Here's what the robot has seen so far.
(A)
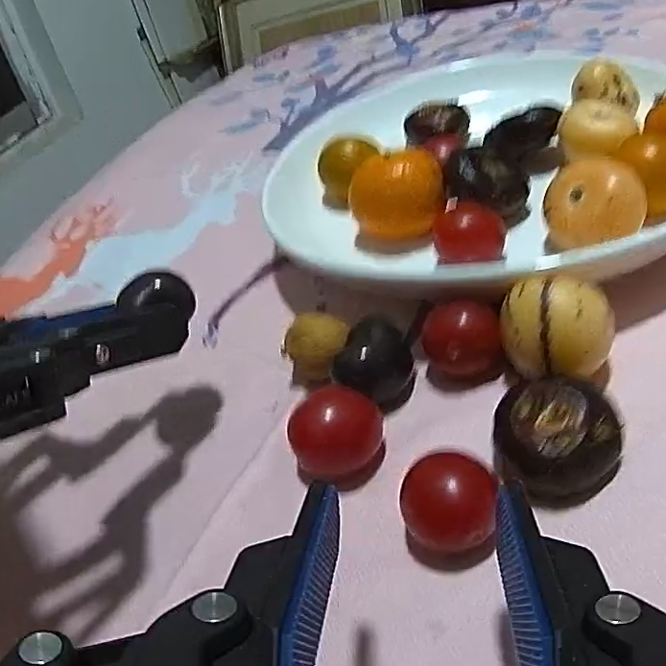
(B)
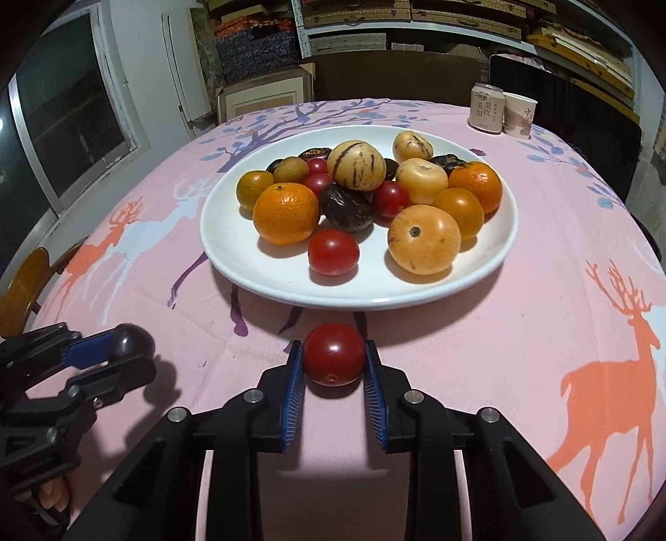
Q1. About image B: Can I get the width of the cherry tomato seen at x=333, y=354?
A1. ~1.1 inches

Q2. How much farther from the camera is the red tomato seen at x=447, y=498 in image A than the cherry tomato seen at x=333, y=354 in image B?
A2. 2.0 inches

